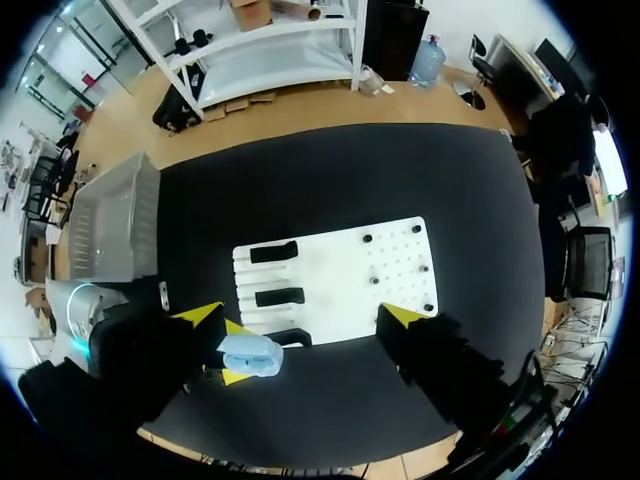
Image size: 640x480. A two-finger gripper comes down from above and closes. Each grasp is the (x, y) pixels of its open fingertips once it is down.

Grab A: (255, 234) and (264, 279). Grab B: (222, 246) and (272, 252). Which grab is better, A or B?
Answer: A

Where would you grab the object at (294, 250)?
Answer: [[275, 239], [279, 269]]

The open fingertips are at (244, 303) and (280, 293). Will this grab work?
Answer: No

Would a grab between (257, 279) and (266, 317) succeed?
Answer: Yes

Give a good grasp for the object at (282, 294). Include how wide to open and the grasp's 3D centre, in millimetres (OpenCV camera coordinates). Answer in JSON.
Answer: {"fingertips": [[280, 281], [285, 310]], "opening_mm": 42, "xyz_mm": [-35, 87, 284]}

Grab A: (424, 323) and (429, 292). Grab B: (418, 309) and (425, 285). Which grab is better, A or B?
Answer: A

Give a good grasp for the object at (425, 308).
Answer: [[424, 319], [432, 296]]

